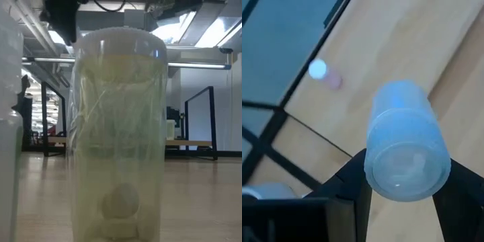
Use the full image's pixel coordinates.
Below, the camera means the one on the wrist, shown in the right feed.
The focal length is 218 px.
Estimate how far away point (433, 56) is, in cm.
33.2
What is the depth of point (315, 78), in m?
0.299
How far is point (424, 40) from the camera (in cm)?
33.6
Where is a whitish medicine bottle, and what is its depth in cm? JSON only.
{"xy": [407, 158], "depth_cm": 7.3}
